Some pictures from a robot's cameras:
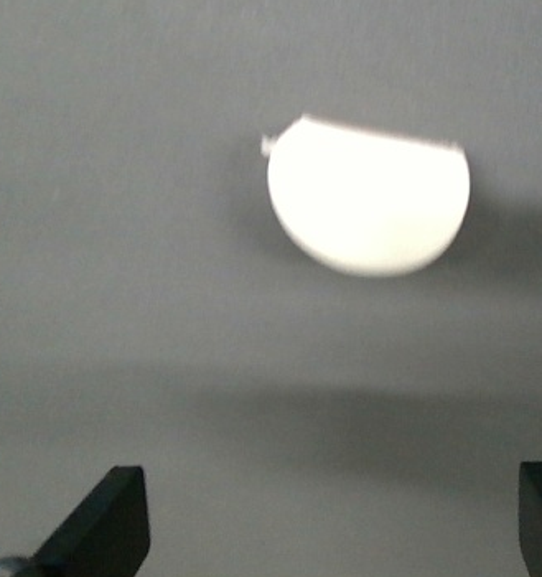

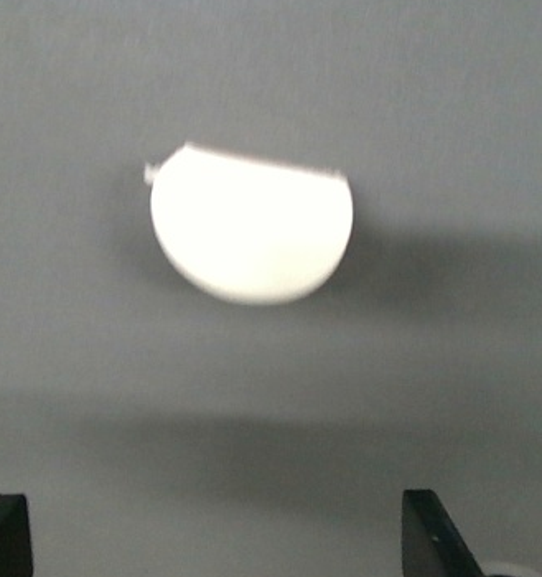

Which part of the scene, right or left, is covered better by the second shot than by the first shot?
Right
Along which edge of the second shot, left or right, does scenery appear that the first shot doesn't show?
Right
